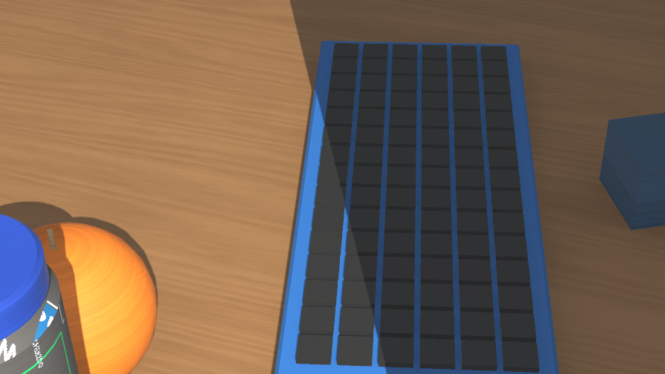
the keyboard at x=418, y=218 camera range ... 24.0 in
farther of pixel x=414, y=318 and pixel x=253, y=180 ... pixel x=253, y=180
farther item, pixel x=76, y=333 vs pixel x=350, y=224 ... pixel x=350, y=224
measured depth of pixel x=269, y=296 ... 23.0 in
